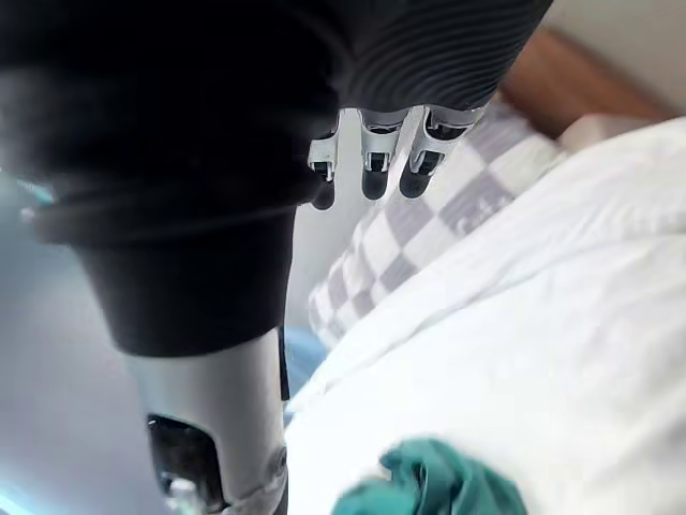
In terms of distance from the camera, by what margin does the spot at x=449, y=182 exceed the spot at x=400, y=25? about 566 millimeters
Estimate the distance between the camera and the spot at x=481, y=39. about 75 millimeters
Could you figure out which of the spot at x=470, y=84 and the spot at x=479, y=25 is farther away? the spot at x=470, y=84
Is the distance from the camera to the spot at x=391, y=68 smaller than the distance from the camera to the spot at x=556, y=155? yes
The spot at x=449, y=182 from the spot at x=481, y=39, distance? about 600 millimeters
how far is it the spot at x=470, y=84 to the spot at x=391, y=68 about 28 millimeters
